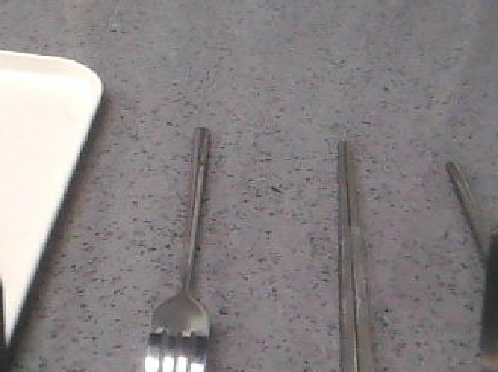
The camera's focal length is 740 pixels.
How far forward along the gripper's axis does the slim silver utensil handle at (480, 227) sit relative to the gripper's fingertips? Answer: 24.1 cm.
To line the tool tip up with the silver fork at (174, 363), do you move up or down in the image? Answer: Down.
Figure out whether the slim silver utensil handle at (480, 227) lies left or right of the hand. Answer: Right.
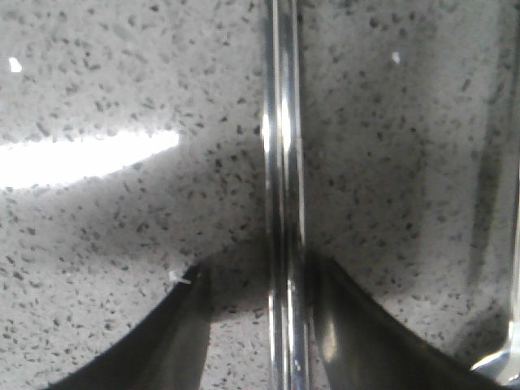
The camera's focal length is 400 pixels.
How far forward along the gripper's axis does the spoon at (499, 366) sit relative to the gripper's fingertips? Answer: 1.3 cm.
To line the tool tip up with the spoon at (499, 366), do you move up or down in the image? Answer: Down.
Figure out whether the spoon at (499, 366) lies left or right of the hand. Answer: Right.
